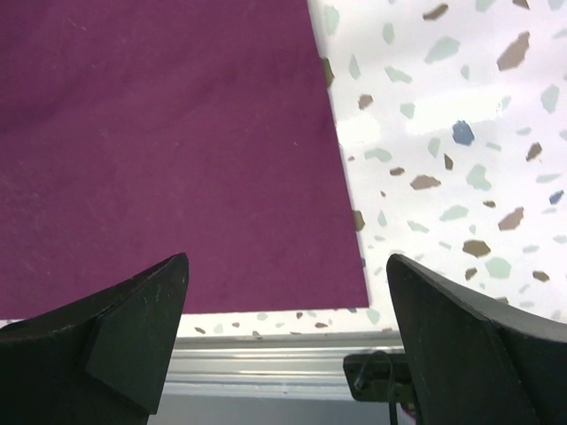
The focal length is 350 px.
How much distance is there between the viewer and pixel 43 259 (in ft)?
1.317

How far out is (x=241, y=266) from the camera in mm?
342

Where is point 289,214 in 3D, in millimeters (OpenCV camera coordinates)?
(-1, -3, 300)

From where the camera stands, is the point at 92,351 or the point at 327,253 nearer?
the point at 92,351

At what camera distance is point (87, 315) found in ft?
0.266

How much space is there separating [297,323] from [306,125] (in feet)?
0.698

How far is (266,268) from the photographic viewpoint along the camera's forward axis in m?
0.337

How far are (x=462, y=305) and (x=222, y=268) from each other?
28.6 centimetres

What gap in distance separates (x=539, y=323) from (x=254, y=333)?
1.150 ft

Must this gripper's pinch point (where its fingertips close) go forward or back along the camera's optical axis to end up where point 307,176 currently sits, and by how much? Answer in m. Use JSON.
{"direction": "forward", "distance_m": 0.129}

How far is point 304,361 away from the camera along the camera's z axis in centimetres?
39.6

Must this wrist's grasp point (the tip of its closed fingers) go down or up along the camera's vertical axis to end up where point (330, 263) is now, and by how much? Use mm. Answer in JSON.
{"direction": "down", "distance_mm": 23}

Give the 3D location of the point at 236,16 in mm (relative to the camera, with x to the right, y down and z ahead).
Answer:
(-36, -133, 228)

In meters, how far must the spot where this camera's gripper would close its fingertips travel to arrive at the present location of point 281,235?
0.165

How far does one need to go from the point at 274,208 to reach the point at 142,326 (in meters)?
0.204

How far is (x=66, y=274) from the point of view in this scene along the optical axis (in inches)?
15.98

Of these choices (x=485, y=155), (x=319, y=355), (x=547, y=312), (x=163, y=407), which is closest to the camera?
(x=485, y=155)

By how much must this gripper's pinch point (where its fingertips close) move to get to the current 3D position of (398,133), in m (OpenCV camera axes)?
(0.078, -0.078, 0.098)

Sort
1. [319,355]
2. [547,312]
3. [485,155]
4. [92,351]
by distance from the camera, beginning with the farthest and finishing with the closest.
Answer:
[319,355] → [547,312] → [485,155] → [92,351]

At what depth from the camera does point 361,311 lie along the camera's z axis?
0.341 metres

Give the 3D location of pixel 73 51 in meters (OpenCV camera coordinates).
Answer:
(-0.167, -0.128, 0.264)

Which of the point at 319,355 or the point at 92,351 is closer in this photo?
the point at 92,351

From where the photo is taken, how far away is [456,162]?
0.249 meters

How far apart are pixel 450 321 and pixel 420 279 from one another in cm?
2.3

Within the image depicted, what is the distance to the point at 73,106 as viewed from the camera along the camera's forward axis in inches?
11.33

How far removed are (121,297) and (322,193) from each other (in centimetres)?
20.7

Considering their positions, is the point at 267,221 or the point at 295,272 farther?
the point at 295,272
